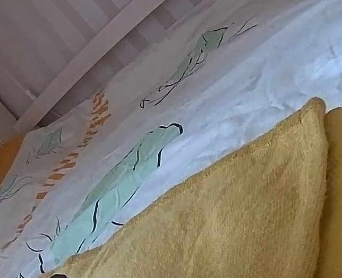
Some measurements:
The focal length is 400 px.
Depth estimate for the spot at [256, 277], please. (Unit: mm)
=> That's 131 millimeters.
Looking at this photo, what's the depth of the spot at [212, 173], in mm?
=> Approximately 253 millimeters.
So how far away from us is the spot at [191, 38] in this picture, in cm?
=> Close to 107.7 centimeters.
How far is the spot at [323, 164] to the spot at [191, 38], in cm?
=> Roughly 96.4 centimeters.
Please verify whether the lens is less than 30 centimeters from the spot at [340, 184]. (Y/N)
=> Y
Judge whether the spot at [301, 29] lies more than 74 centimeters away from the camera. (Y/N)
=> N
